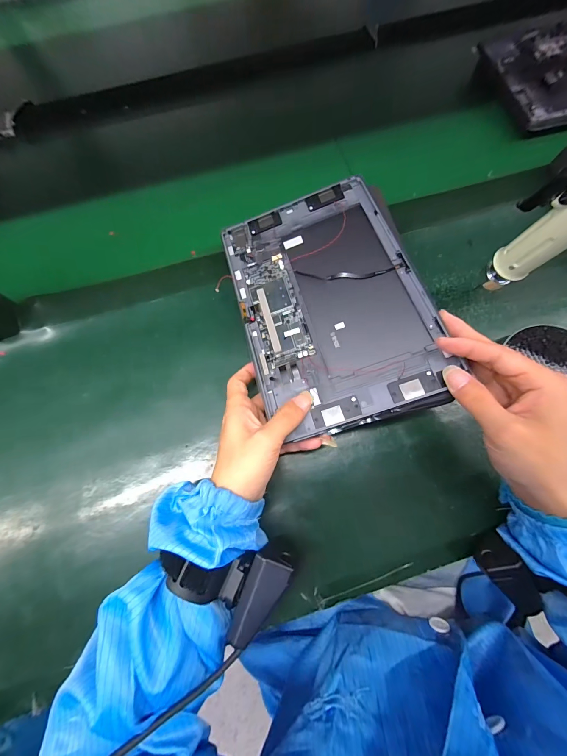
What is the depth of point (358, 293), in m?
0.294
